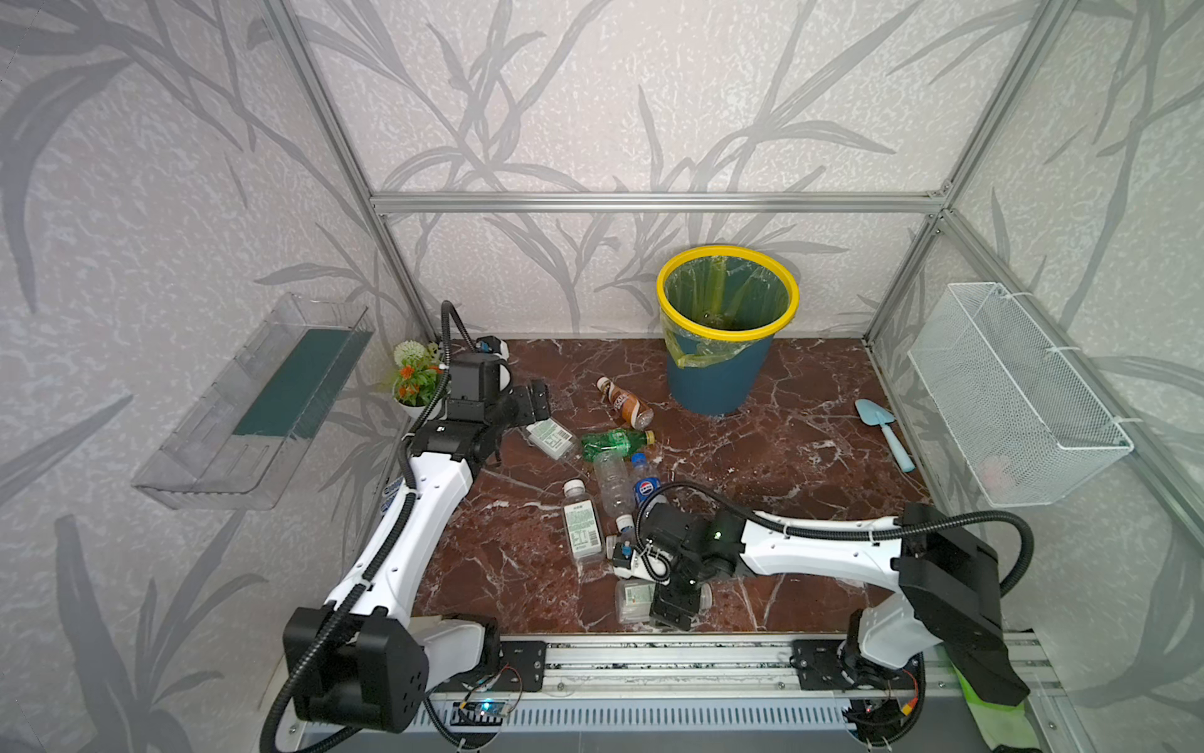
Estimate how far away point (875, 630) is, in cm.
60.6
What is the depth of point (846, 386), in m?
1.143
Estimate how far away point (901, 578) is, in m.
0.435
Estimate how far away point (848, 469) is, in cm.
99.4
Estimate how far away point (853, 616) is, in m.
0.672
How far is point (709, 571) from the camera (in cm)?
60.1
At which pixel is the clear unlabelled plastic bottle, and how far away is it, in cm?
(613, 469), 92.8 cm
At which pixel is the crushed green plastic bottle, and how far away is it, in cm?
(613, 439), 99.6 cm
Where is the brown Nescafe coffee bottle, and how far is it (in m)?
(626, 410), 1.028 m
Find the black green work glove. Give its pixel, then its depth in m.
(979, 657), 0.752 m
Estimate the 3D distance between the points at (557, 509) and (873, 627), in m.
0.576
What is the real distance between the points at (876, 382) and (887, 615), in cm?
71.7
